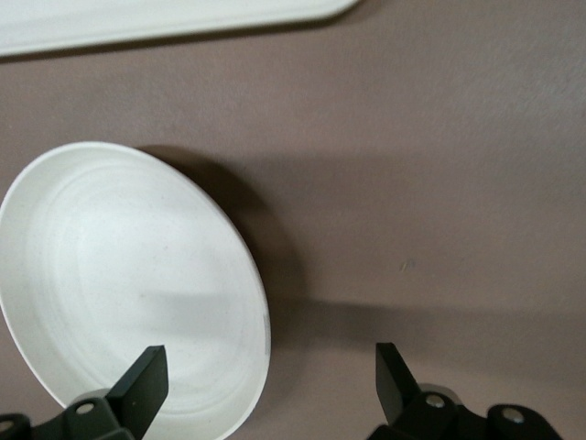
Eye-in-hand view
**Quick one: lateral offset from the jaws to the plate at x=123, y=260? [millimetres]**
Left: 101 mm

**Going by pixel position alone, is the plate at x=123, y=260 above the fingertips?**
Yes

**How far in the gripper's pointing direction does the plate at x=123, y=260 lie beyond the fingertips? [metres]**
About 0.071 m

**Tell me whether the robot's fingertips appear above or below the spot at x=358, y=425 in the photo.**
Above

